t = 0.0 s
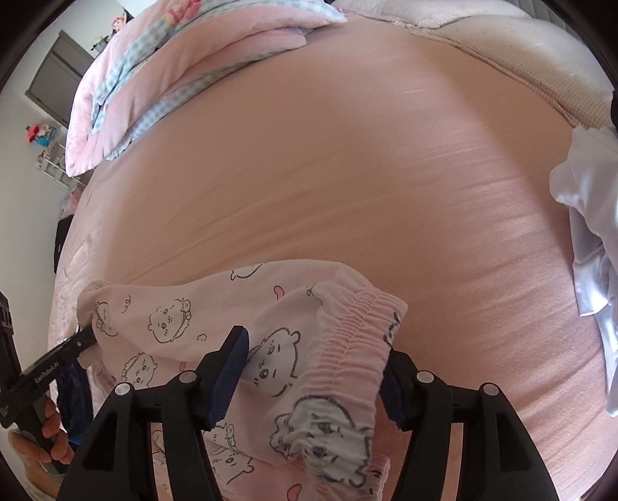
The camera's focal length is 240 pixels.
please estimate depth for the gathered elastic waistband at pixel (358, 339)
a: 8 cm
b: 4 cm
a
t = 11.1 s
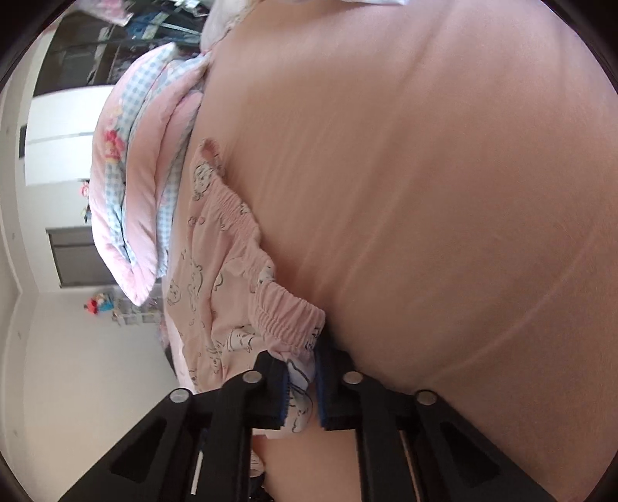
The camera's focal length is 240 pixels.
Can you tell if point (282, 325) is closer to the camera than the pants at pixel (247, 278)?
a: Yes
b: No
a
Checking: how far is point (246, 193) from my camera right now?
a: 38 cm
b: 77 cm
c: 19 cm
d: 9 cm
c
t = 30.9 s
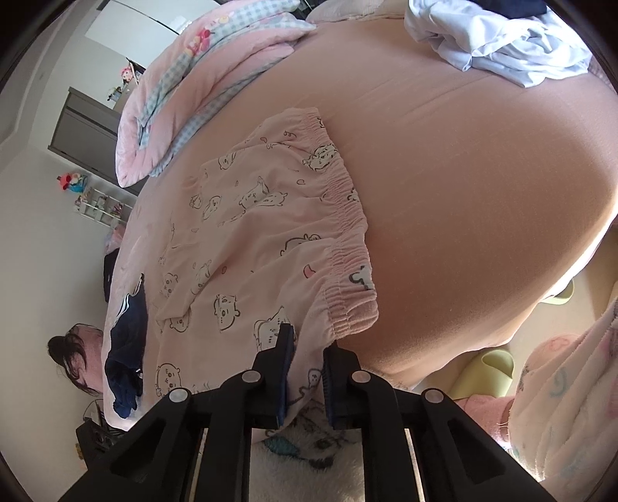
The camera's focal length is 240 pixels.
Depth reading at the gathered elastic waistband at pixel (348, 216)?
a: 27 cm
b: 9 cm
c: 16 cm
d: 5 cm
c
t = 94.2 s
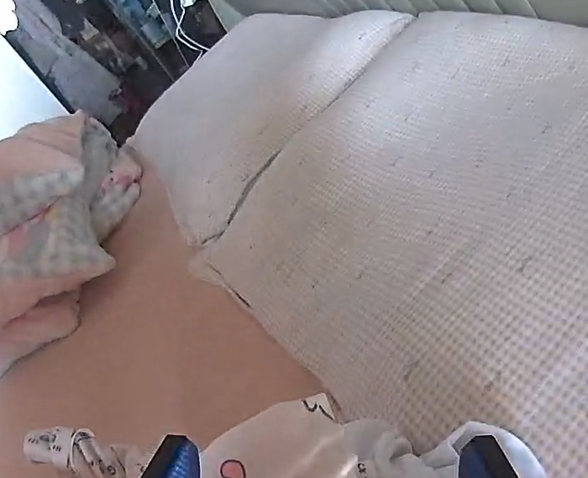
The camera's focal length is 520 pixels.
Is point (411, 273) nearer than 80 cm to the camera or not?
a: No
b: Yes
b
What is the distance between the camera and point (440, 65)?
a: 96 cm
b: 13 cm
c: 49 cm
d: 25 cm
c
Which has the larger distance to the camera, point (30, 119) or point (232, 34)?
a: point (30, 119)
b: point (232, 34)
a
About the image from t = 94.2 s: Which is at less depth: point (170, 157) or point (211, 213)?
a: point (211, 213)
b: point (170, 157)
a
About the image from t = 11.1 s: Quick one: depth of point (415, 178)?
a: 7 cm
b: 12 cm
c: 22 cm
a
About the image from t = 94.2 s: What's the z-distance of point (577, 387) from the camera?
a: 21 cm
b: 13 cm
a
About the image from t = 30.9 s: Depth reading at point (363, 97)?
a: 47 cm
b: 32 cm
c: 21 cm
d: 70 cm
c
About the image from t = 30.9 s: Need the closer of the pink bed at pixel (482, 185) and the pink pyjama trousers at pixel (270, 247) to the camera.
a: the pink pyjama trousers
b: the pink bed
b
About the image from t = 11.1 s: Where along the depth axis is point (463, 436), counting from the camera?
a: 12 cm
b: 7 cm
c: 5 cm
c
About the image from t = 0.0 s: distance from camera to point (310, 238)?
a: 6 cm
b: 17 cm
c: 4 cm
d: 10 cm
b
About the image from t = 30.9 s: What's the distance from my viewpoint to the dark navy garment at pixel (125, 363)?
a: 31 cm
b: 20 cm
a
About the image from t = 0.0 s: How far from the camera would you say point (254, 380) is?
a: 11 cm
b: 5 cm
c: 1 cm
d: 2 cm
a
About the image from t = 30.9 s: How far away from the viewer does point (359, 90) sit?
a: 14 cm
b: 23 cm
b
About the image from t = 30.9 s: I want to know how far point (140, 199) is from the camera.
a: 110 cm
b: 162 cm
a
